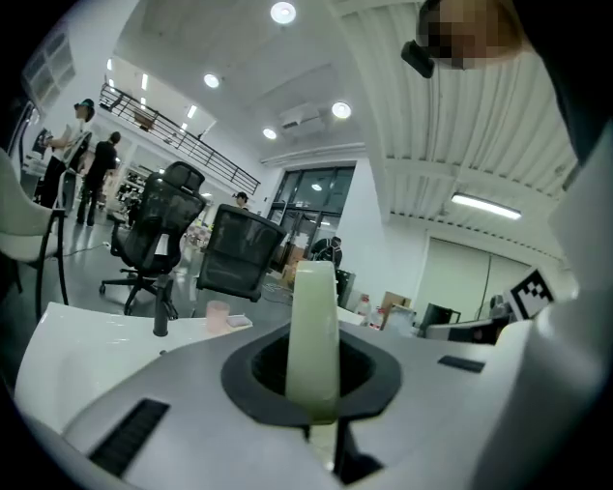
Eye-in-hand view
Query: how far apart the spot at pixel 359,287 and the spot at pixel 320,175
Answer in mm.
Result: approx. 4575 mm
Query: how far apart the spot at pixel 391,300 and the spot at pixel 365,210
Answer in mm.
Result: approx. 2445 mm
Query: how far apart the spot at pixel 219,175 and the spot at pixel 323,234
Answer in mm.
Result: approx. 4792 mm
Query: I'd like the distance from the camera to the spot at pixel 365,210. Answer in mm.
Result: approx. 3892 mm
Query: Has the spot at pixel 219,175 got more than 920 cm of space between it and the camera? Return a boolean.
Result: false
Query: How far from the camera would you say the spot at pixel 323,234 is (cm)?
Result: approx. 491.4 cm
